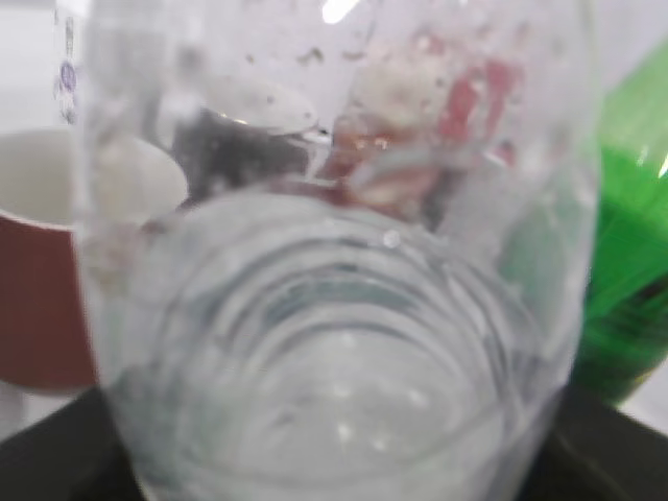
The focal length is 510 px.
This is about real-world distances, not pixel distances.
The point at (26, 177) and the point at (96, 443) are 18.0cm apart.
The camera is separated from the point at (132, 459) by 7.3cm.
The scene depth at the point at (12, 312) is 17.5cm.
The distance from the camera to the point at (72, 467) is 6.1cm.
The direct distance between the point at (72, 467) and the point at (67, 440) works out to 0.8cm.
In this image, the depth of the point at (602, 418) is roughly 7.2cm.
